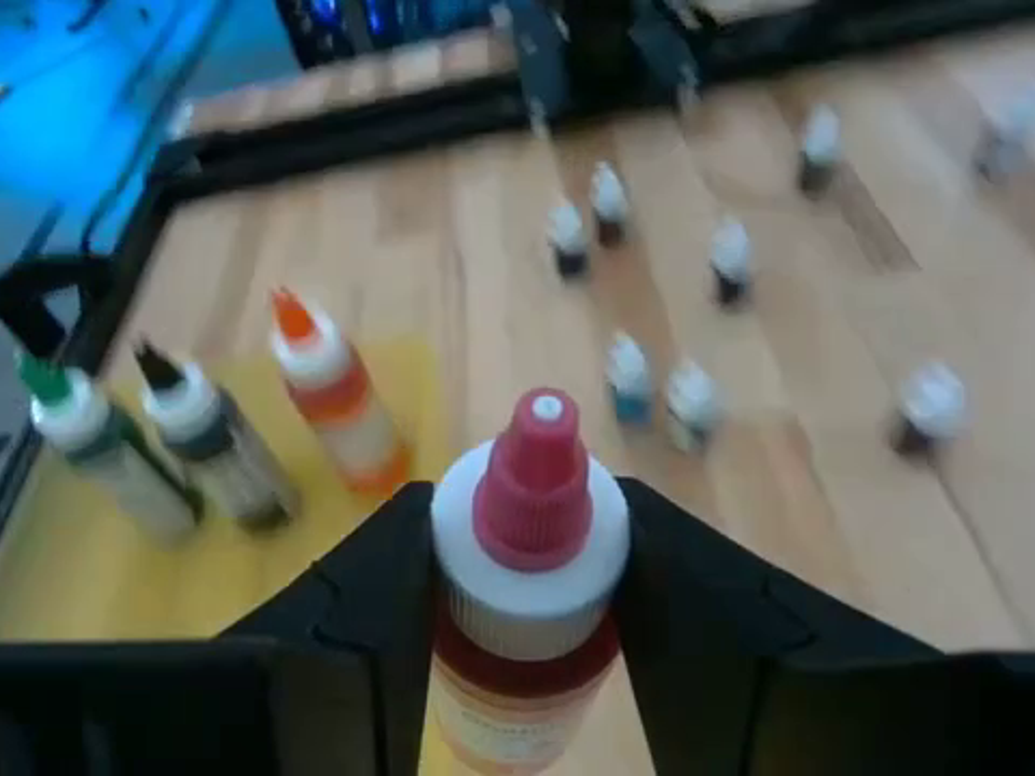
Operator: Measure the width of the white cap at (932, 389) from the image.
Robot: About 0.028 metres
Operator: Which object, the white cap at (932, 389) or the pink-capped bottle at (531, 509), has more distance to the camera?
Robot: The white cap
